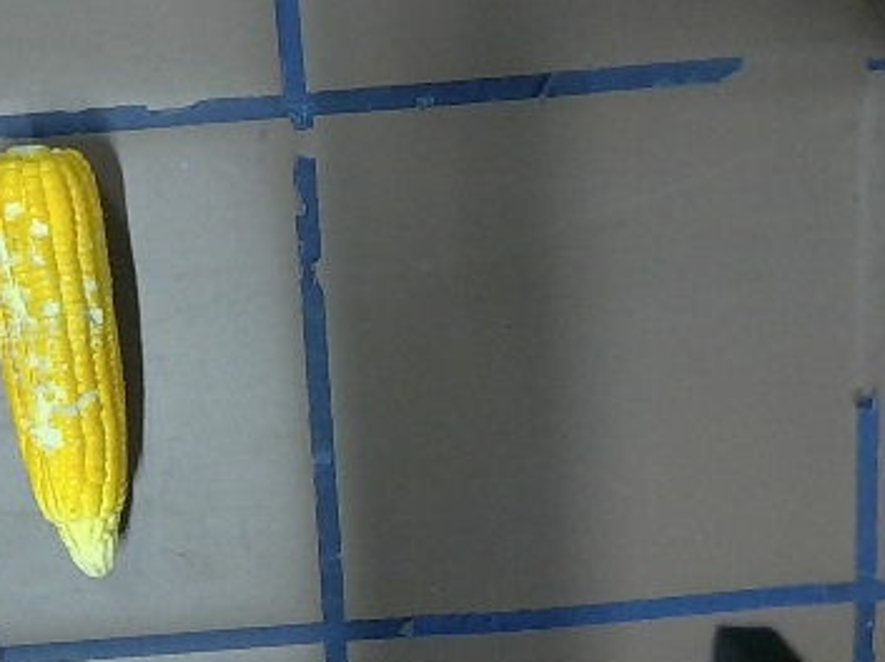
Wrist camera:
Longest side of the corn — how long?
~17.8 cm
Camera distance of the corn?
~44.0 cm
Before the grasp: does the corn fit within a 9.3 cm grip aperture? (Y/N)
Y
